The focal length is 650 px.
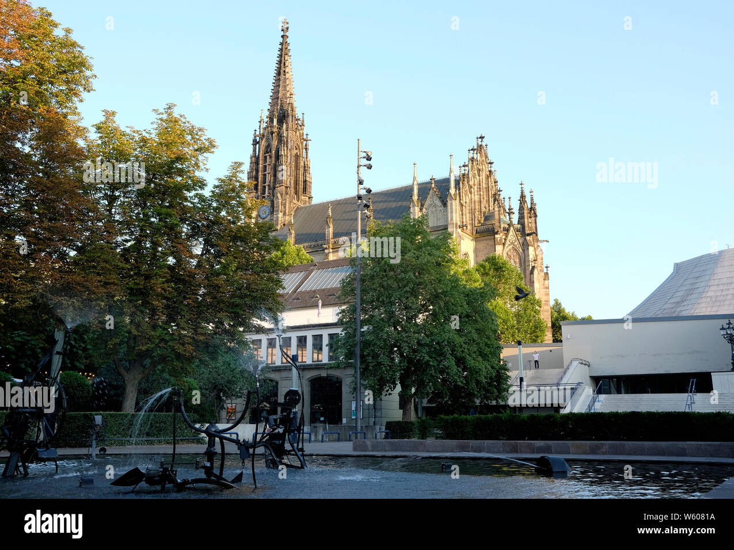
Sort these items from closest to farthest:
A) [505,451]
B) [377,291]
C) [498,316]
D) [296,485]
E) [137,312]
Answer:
[296,485] → [505,451] → [137,312] → [377,291] → [498,316]

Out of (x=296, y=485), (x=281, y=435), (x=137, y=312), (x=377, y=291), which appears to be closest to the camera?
(x=296, y=485)

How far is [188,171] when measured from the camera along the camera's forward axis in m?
32.3

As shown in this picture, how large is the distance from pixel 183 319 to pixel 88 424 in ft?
21.0

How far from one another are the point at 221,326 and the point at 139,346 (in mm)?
4243

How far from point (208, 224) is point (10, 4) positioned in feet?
40.1

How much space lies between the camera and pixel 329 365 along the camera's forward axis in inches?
1781

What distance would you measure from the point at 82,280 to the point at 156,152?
31.4 feet

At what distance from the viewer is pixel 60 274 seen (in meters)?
23.8

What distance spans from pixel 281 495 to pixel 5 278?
647 inches

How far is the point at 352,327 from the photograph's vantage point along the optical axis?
3713cm

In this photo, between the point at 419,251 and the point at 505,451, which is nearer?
the point at 505,451

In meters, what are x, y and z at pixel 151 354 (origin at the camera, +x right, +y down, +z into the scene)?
(-10.61, 3.90, 31.92)

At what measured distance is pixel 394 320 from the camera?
36.0 meters

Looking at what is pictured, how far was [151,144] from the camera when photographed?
104ft

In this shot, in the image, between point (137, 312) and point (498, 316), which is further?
point (498, 316)

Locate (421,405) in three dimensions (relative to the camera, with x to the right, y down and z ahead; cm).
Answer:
(393, 940, 4642)

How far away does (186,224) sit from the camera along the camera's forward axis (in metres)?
32.0

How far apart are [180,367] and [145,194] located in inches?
333

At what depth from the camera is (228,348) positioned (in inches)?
1316

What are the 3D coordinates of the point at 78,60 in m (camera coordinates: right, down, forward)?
(-12.57, -9.33, 28.19)

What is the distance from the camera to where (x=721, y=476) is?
12886 mm
